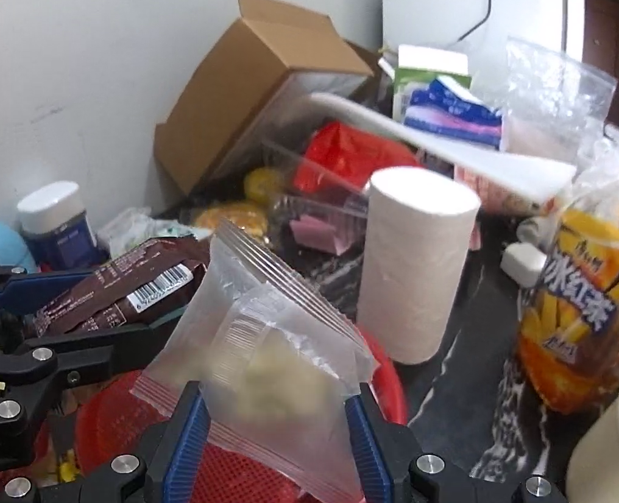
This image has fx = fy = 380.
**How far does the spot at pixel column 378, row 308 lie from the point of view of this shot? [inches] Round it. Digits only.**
11

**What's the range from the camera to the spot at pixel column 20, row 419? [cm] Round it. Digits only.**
7

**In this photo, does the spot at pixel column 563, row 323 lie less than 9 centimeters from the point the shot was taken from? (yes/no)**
no

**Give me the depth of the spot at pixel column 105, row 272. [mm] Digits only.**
145

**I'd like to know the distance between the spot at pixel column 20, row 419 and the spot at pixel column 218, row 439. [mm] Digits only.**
70

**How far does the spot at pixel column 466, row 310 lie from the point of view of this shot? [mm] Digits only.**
329

